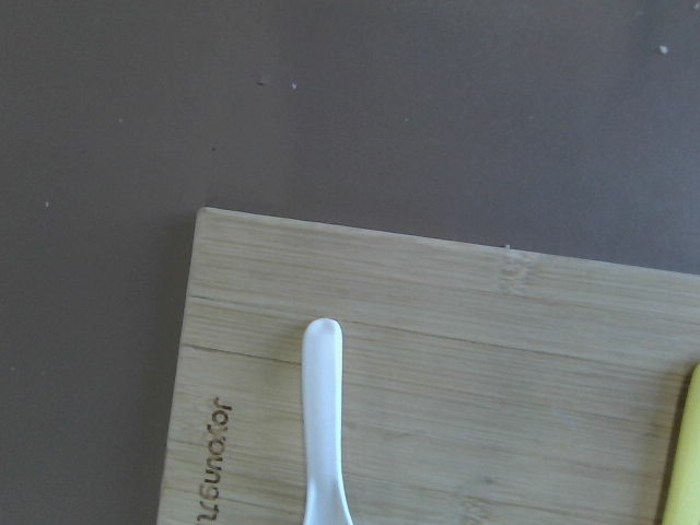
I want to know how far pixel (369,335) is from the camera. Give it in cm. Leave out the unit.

22.4

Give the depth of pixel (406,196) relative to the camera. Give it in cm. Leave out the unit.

23.7

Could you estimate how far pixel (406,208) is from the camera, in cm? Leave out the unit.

23.7

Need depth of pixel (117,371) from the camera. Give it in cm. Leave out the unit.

25.2

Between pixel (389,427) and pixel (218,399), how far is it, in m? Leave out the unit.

0.079

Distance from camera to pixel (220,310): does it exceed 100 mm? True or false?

True.

